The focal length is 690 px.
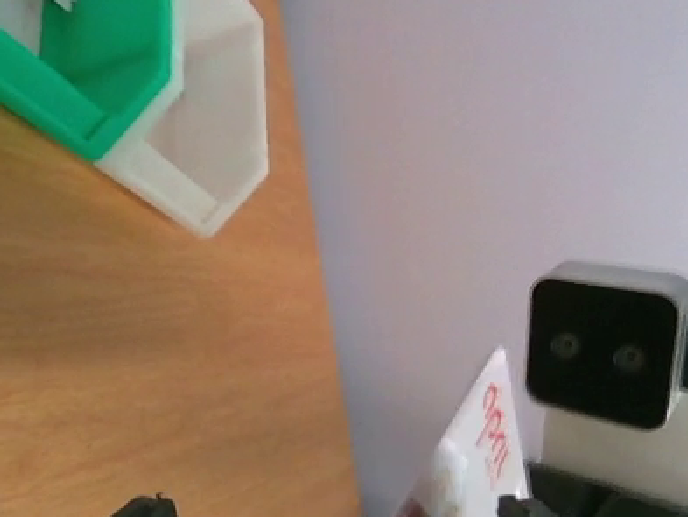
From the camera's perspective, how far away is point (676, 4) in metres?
0.729

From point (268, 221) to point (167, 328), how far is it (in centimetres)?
22.3

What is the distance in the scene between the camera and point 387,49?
0.831 metres

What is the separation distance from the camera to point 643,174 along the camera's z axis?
721mm

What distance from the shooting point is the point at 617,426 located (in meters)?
0.200

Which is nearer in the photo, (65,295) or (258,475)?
(65,295)

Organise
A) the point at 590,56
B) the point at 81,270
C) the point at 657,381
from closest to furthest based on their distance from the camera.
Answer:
the point at 657,381 < the point at 81,270 < the point at 590,56

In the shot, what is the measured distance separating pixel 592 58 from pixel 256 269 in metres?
0.433

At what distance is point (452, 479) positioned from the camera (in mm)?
107

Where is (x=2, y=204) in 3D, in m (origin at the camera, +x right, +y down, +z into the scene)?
(-0.180, -0.028, 0.358)

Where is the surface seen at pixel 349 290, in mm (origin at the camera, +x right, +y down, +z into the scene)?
(6, 38, 809)

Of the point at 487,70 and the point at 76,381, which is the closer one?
the point at 76,381

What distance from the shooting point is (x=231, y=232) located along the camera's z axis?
0.595m

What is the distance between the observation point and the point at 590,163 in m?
0.740

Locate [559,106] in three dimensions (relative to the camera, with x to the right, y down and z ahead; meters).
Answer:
(0.234, -0.165, 0.758)

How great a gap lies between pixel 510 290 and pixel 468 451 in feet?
2.181

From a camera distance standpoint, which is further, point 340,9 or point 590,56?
point 340,9

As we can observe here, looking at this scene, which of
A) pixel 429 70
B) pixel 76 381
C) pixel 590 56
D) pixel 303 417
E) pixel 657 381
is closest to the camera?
pixel 657 381

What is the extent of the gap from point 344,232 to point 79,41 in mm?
445

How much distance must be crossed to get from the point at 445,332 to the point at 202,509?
1.261 feet

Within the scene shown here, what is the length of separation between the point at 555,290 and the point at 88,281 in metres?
0.297

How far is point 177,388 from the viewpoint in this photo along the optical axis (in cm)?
46.7

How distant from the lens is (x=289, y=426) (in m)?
0.617
